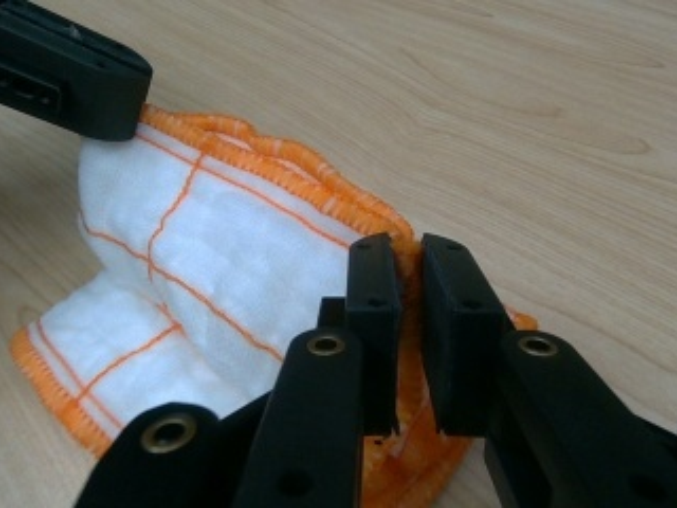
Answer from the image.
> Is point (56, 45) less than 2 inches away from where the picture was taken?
no
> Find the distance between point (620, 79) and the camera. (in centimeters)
It's 22.5 centimeters away.
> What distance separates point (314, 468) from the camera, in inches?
Close to 1.9 inches.
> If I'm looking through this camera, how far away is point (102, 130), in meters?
About 0.141 meters from the camera.
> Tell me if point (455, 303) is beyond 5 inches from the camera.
no
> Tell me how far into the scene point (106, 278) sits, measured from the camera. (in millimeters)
I'd estimate 171 millimeters.
